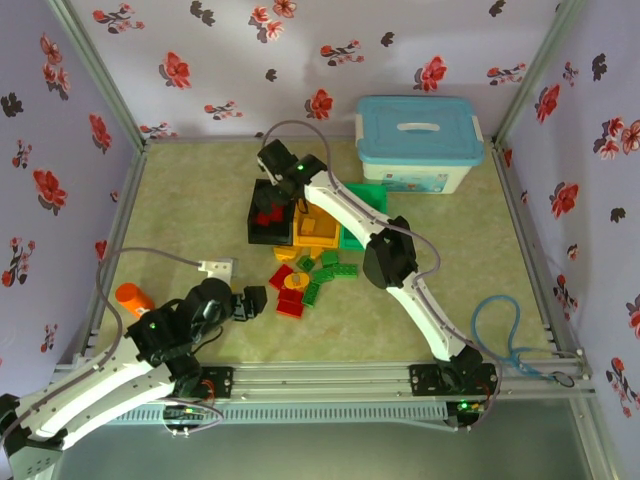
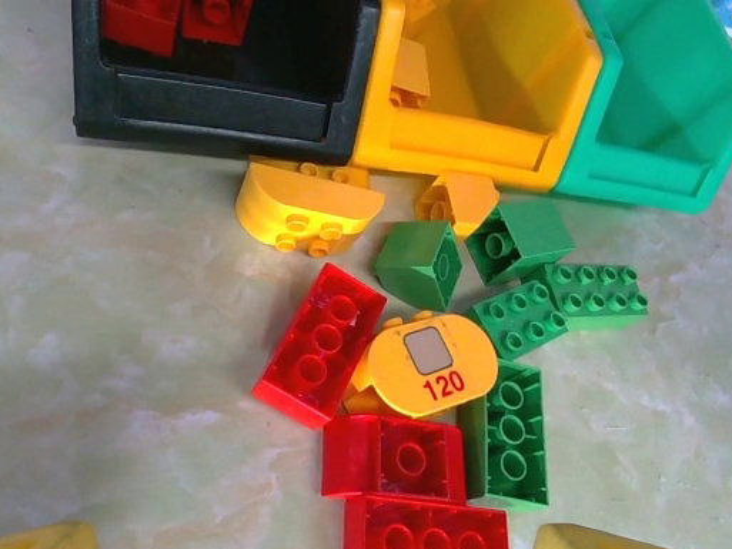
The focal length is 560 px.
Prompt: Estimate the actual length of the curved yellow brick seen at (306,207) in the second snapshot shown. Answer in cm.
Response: 6.4 cm end to end.

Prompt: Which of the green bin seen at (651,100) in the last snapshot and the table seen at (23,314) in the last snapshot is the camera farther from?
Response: That would be the green bin.

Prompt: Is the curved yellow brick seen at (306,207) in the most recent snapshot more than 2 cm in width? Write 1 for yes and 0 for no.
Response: 1

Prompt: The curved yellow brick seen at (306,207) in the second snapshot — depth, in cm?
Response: About 24.1 cm from the camera.

